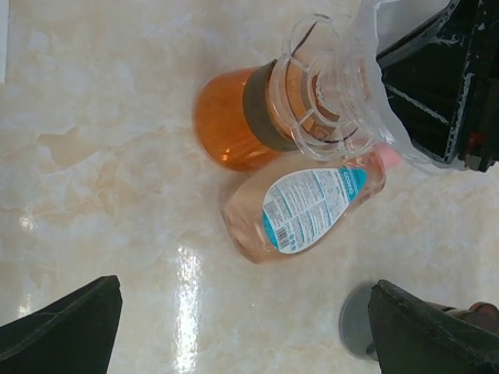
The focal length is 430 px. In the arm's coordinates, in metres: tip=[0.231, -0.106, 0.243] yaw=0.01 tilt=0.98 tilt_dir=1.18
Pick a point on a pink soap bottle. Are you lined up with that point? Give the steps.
Pink soap bottle: pixel (281, 212)
Where the gripper would land if lowered vertically: (103, 261)
Gap right in the image ≈ 0.137 m
Gap up in the image ≈ 0.039 m
Image right, in the arm's axes = (cos(yaw), sin(yaw)) = (cos(0.01), sin(0.01)) = (1.000, 0.010)
Image up, in the arm's axes = (-sin(yaw), cos(yaw)) = (-0.010, 1.000)
Move = gap right × image right + gap up × image up = 0.137 × (1.000, 0.010) + 0.039 × (-0.010, 1.000) = (0.137, 0.040) m
Goal = tip + move = (0.231, -0.106) + (0.137, 0.040) = (0.368, -0.066) m
Distance to move = √(0.137² + 0.040²) = 0.143 m
Lined up (within 0.02 m)? 0.143 ≥ 0.02, so no
